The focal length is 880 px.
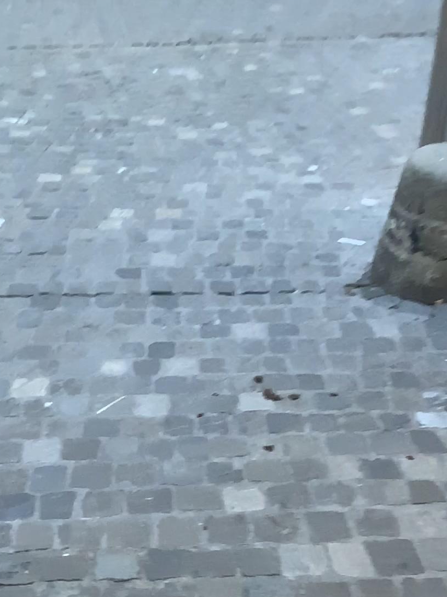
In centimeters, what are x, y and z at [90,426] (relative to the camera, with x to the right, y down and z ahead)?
(-33, 32, 214)

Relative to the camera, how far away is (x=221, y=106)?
180 inches

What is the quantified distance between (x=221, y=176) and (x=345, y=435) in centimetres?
182

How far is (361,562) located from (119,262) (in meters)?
1.56

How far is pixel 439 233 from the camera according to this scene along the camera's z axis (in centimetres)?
278

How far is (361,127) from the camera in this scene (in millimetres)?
4304

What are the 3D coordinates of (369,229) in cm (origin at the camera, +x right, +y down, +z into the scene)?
(54, -25, 329)

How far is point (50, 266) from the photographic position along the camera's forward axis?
2.96 metres

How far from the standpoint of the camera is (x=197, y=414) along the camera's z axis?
7.23 ft

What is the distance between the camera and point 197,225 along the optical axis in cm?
328

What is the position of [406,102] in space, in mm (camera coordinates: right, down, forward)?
(936, -997, 4632)

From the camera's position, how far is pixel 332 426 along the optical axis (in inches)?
85.2

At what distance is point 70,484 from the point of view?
194 centimetres

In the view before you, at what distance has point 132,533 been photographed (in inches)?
70.7

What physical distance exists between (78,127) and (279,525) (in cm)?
287
